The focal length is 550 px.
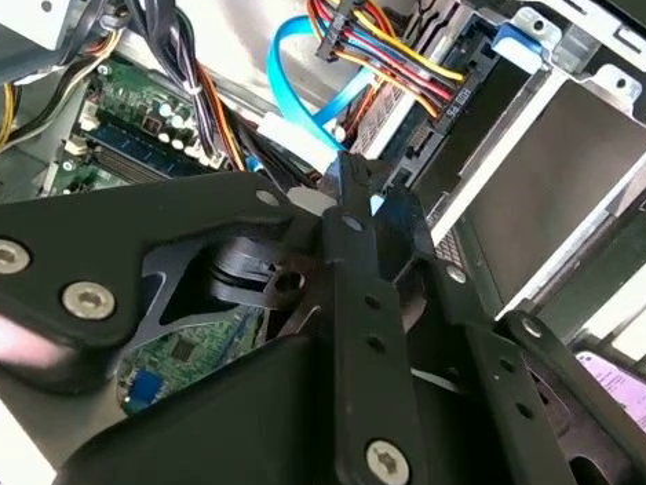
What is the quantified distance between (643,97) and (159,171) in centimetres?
25.9

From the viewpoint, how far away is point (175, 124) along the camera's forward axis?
0.338 m

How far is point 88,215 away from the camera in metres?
0.084

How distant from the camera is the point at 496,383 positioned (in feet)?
0.284

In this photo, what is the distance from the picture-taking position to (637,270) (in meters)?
0.197

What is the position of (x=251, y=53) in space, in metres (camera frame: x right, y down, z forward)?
(-0.045, -0.118, 0.340)

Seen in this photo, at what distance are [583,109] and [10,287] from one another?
0.278m

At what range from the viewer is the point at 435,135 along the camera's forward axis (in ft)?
0.657

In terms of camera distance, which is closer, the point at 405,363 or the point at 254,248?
the point at 405,363

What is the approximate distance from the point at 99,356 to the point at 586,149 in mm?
246

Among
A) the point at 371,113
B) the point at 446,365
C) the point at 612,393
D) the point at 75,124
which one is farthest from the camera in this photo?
the point at 612,393

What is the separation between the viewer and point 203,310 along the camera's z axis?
0.345 ft

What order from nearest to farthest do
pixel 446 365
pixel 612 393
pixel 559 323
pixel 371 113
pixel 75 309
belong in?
pixel 75 309 < pixel 446 365 < pixel 559 323 < pixel 371 113 < pixel 612 393

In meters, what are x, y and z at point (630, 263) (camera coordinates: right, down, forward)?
(0.112, 0.008, 0.196)

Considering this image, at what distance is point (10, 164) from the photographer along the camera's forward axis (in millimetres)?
356

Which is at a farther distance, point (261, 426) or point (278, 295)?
point (278, 295)

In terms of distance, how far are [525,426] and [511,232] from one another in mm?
226

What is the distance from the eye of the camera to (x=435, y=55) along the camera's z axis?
19.2 centimetres

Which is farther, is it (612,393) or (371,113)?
(612,393)

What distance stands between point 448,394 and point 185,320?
50 mm

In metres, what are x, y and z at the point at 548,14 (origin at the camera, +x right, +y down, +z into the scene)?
(0.074, -0.074, 0.174)

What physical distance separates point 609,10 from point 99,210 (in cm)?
15.7

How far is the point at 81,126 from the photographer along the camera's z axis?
32.9cm
